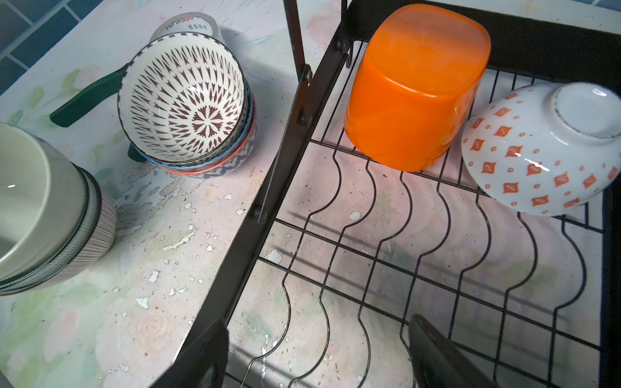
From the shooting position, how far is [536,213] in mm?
189

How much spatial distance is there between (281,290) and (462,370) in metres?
0.174

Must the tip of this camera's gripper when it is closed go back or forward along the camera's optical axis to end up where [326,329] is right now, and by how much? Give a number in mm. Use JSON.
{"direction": "forward", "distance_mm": 109}

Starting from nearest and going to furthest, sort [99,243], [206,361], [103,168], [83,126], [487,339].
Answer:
[206,361] → [487,339] → [99,243] → [103,168] → [83,126]

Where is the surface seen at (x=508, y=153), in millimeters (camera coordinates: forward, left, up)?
(179, -158, 39)

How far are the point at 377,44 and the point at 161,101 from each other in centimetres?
21.4

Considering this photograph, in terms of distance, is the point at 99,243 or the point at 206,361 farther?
the point at 99,243

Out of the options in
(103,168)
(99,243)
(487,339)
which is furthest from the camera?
(103,168)

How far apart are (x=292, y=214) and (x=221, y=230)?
8.2 cm

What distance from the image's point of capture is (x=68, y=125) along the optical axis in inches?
12.22

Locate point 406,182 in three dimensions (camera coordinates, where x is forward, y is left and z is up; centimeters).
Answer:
(23.6, -9.7, 2.1)

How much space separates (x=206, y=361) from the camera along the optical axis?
74mm

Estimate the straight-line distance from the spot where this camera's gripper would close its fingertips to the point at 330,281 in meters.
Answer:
0.123

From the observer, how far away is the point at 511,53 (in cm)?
23.1

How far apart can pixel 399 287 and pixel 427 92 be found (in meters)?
0.157

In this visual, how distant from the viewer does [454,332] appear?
0.193 metres

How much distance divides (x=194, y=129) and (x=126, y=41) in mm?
274

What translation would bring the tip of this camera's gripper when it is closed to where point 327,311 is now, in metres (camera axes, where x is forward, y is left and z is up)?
(0.113, -0.012, -0.045)

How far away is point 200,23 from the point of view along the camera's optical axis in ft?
0.972

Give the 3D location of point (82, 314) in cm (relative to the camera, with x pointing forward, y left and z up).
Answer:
(23.0, 24.6, -10.9)

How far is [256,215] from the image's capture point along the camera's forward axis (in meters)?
0.176

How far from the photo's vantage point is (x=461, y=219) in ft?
0.725

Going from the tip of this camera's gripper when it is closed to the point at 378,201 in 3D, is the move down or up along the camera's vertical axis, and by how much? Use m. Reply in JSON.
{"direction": "up", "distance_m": 0.052}

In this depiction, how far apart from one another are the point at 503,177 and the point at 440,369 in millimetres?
180

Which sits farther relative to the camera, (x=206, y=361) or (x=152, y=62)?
(x=152, y=62)

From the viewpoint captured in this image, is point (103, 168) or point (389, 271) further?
point (103, 168)

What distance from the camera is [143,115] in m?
0.210
